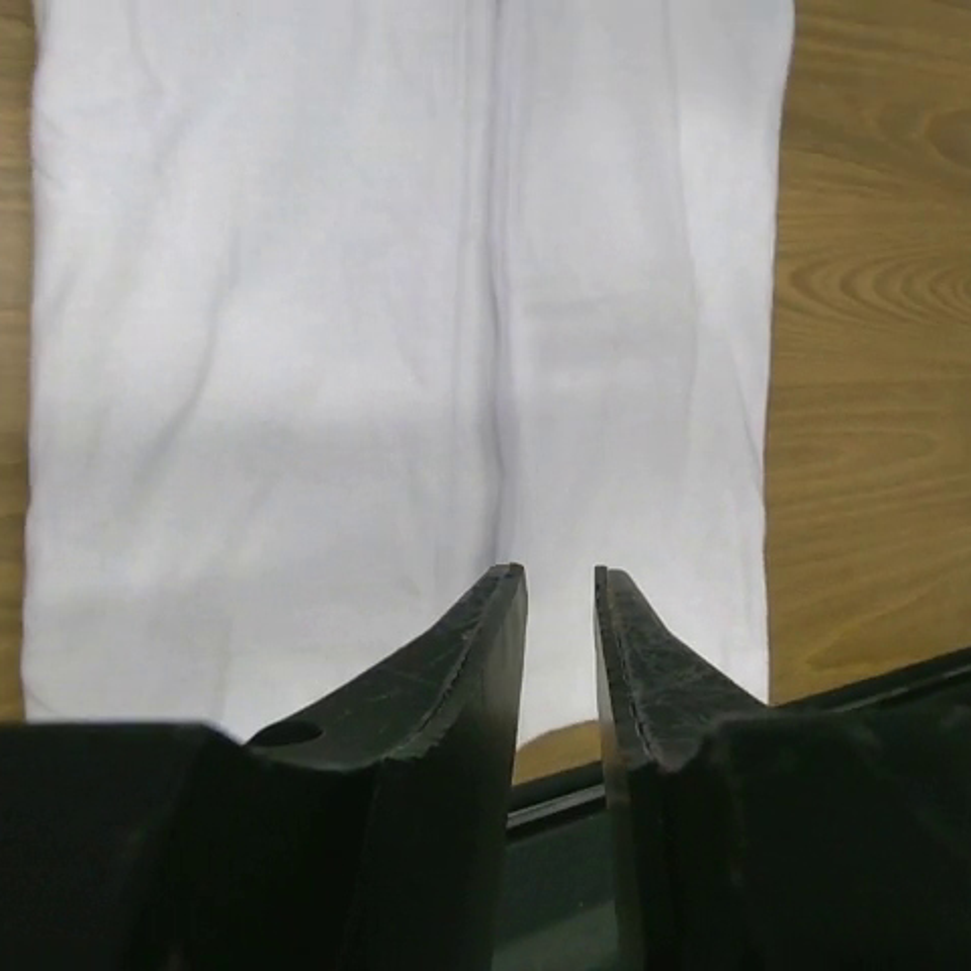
Measure how far the white cloth near column 357, row 363 is from the gripper's fingertips. I need it in inches. Digits only. Answer: 4.9
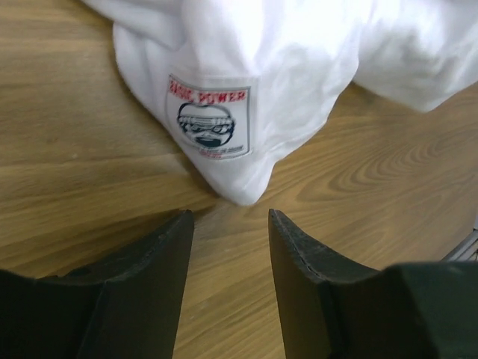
Measure how far the fabric near column 243, row 78 is from the gripper's fingertips. I need it in inches. Digits only. Answer: 2.9
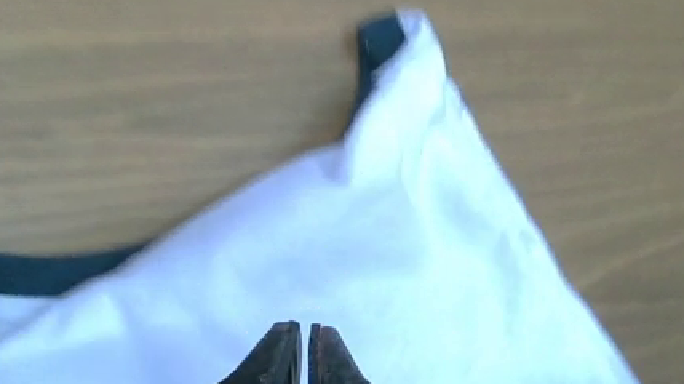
Measure how far the fabric near column 393, row 237 is from the gripper's fingertips. I need it in inches. Digits only. Answer: 4.2
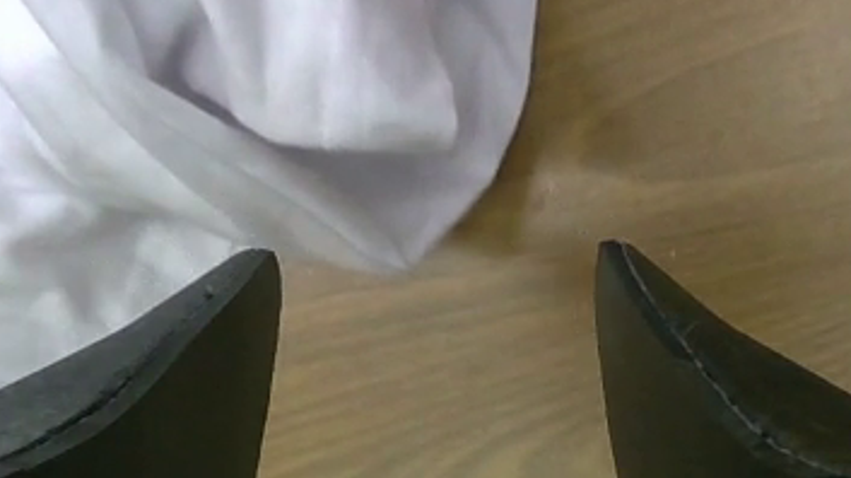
Measure how far the fabric near column 25, row 61 is from the gripper's fingertips. I need it in inches. Digits only. Answer: 3.3
